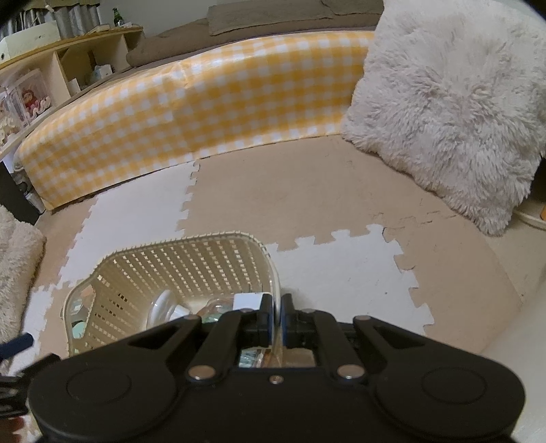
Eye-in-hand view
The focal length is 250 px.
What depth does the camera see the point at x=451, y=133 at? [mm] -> 256
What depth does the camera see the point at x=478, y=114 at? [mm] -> 217
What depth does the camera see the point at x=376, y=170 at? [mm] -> 404
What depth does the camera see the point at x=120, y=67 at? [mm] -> 1081
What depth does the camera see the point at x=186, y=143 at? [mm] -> 489
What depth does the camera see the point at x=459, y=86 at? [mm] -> 220
